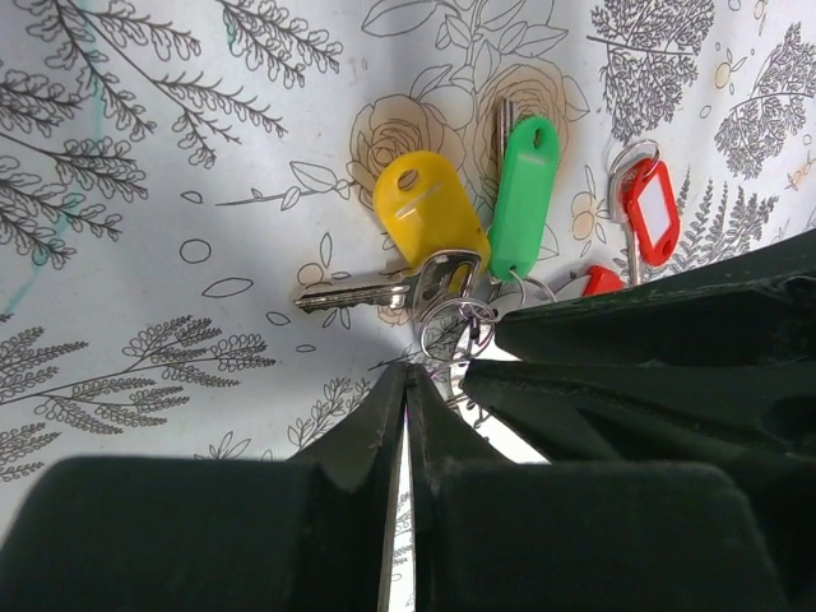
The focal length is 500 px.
the green tag @ <531, 158> to the red tag @ <650, 207> dist:
7 cm
the green tag @ <531, 158> span:
5 cm
far object the red tag @ <650, 207> vs the yellow-tagged key:
the red tag
